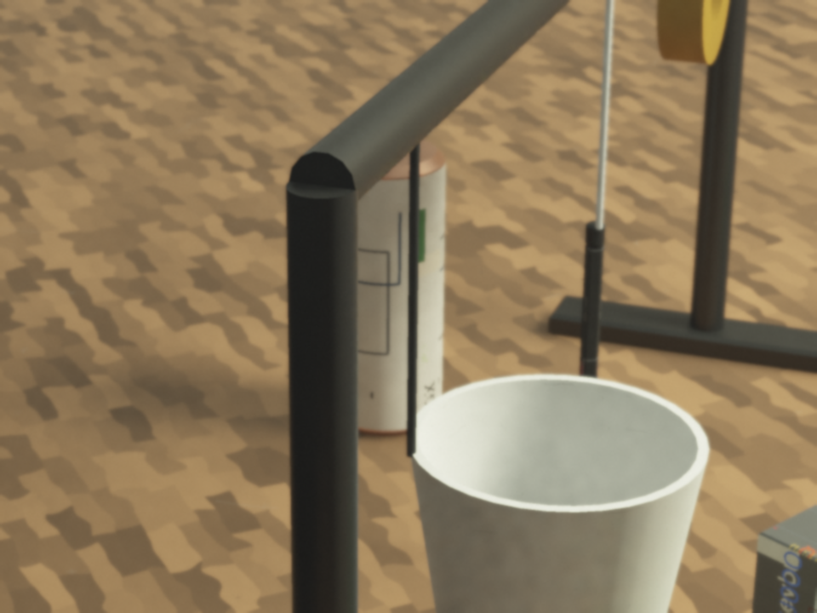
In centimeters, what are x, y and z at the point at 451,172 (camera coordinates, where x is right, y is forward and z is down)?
(2.7, 133.1, -8.4)

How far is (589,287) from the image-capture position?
2.710 ft

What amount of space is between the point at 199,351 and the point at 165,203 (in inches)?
8.48

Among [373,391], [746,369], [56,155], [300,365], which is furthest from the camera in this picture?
[56,155]

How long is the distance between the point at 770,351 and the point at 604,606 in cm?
47.4

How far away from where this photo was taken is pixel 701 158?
105.0cm

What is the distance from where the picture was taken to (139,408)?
102.0 centimetres

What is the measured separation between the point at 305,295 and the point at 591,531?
125mm

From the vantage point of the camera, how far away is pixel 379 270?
37.70 inches

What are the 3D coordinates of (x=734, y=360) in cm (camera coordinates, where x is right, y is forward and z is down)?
(16.5, 107.4, 2.7)

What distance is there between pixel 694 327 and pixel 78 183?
423 mm

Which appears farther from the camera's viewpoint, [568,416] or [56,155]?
[56,155]

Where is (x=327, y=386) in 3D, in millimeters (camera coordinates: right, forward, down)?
(-20, 531, 20)

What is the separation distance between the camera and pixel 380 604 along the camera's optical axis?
0.857 meters

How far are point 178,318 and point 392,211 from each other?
0.212m

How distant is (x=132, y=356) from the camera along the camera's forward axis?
1074 millimetres

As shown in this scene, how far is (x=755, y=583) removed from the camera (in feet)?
2.381

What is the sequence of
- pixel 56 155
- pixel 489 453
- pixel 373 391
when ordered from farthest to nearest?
pixel 56 155 > pixel 373 391 > pixel 489 453

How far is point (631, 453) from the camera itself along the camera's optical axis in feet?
2.183

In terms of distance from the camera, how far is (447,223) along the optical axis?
4.099ft
